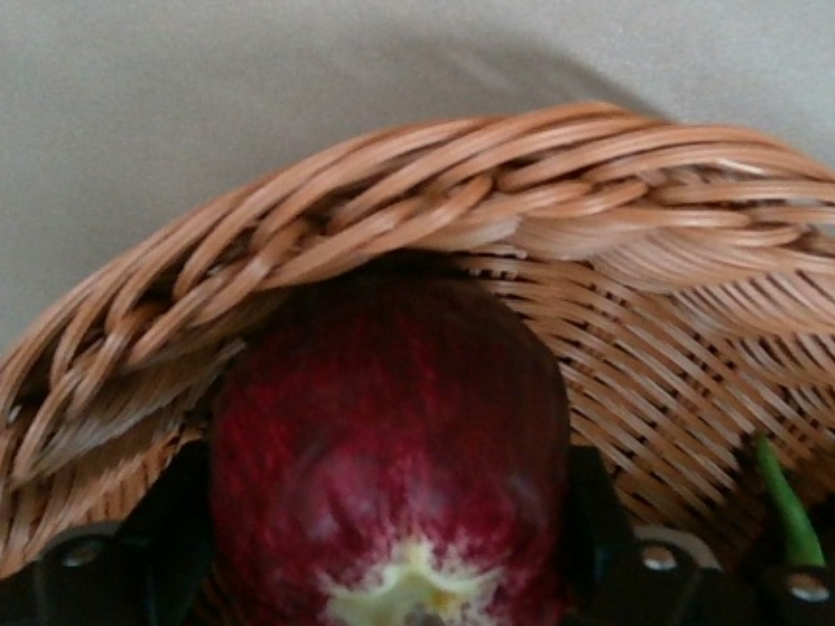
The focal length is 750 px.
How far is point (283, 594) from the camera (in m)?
0.111
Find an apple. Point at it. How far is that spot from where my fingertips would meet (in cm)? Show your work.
Where the fingertips would meet: at (390, 502), depth: about 16.4 cm
Apple: at (387, 491), depth: about 10.9 cm
Ahead = object depth - fingertip depth = 10.9 - 16.4 = -5.5 cm
Right of the fingertips: about 0.3 cm
Down from the fingertips: about -2.3 cm
Straight-line distance = sqrt(ahead^2 + right^2 + down^2) = sqrt((-5.5)^2 + 0.3^2 + (-2.3)^2) = 6.0 cm
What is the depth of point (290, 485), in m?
0.112
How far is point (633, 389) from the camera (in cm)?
19.2
